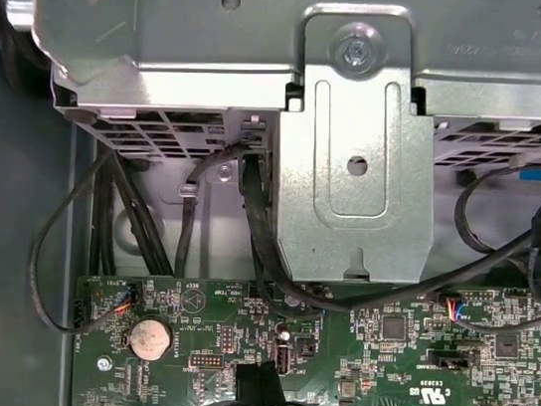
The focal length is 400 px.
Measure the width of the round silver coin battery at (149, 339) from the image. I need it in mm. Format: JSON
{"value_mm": 20}
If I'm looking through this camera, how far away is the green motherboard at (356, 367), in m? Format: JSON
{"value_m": 0.20}
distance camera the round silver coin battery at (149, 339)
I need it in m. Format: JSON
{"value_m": 0.19}
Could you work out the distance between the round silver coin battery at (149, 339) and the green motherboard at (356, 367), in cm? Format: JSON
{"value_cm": 10}
